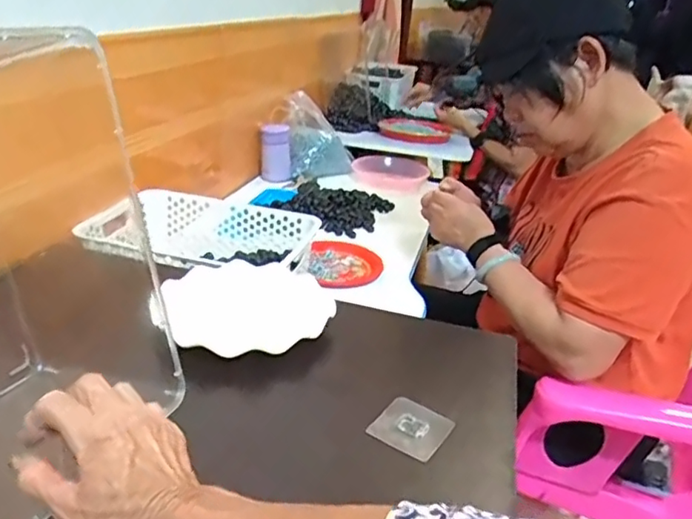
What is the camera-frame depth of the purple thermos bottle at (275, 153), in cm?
141.2
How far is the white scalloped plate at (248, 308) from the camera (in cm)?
64.2
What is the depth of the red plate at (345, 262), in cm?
104.4
